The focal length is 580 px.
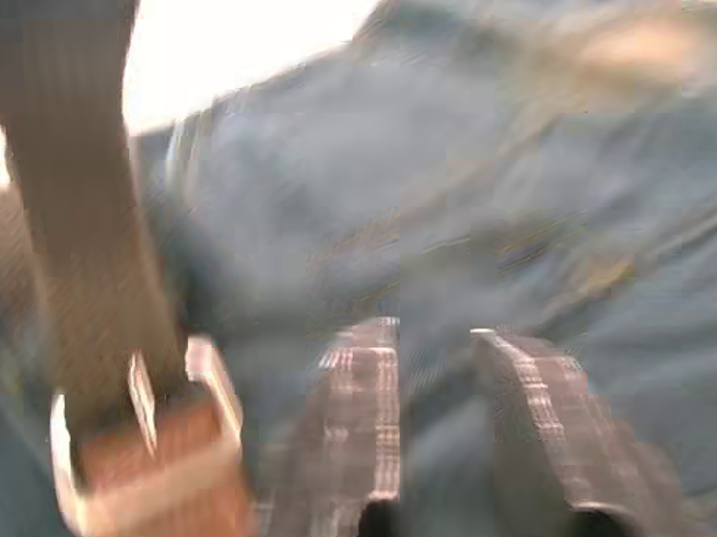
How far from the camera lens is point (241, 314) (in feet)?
0.60

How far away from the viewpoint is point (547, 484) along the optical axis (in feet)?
0.20

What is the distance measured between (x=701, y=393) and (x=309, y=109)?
0.707 ft

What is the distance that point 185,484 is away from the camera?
121mm

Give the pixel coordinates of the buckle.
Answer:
(152, 445)

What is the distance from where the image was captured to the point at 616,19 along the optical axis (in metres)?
0.34

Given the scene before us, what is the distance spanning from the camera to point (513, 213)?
0.21 m

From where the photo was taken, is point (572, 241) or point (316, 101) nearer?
point (572, 241)

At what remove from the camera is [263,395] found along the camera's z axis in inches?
6.31

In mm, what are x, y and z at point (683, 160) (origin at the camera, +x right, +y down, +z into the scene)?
(134, -45, 227)

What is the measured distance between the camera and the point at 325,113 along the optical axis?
28.6 cm

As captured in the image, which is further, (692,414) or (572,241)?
(572,241)

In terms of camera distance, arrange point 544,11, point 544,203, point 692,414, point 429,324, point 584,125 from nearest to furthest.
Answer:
point 692,414, point 429,324, point 544,203, point 584,125, point 544,11

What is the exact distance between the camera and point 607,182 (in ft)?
0.74

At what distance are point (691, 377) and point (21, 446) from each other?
18.3 cm

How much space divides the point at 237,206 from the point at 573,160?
141mm

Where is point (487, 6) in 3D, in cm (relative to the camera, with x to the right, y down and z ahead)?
(7.7, -15.7, 34.1)

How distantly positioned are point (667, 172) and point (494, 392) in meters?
0.19
